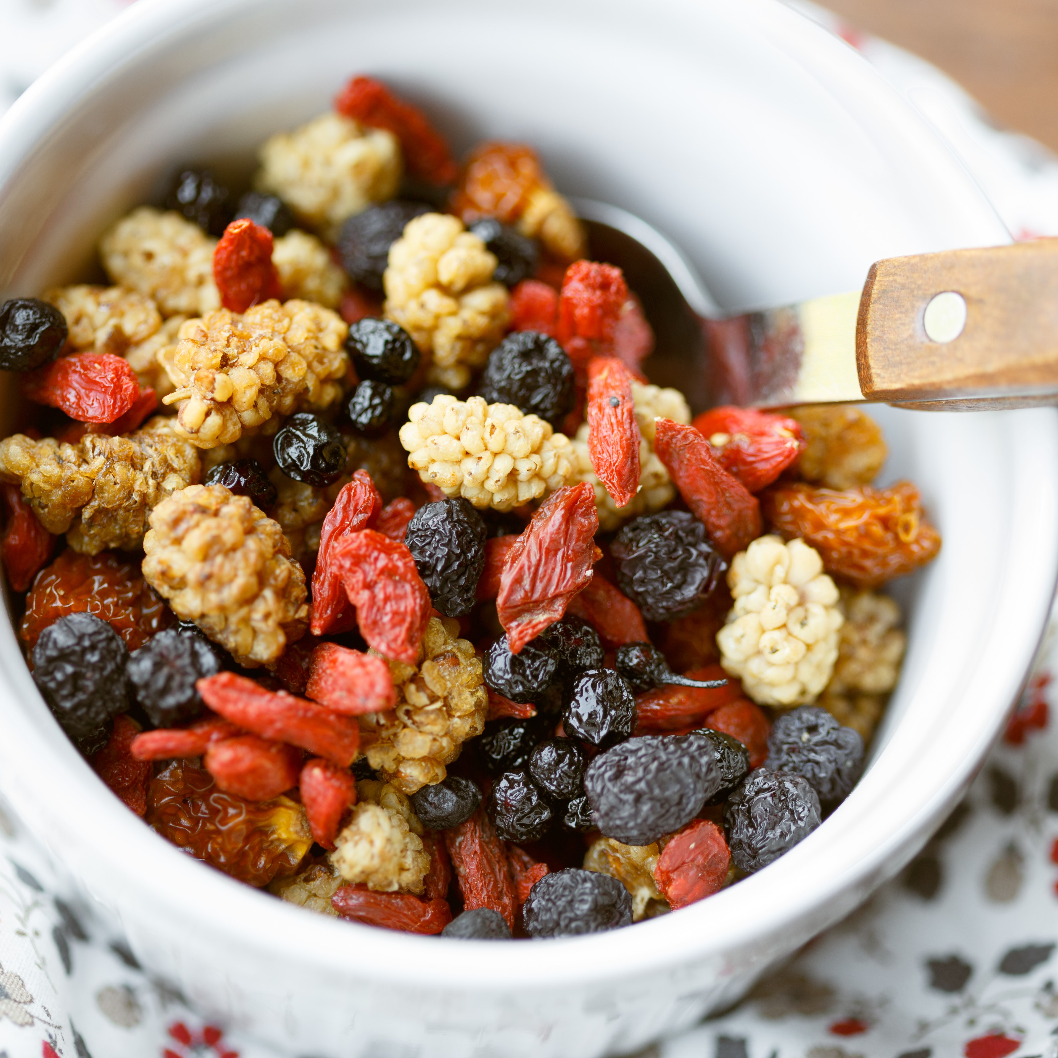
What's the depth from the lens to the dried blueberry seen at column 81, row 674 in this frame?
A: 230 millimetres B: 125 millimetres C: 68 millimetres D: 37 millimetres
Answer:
B: 125 millimetres
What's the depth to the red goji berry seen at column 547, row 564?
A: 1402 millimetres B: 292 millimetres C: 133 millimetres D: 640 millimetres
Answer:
C: 133 millimetres
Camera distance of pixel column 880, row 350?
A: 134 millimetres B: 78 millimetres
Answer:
A: 134 millimetres
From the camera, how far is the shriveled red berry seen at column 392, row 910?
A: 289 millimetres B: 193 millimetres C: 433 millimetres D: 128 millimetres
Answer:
D: 128 millimetres
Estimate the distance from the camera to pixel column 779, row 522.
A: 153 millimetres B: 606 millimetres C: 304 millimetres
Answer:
A: 153 millimetres
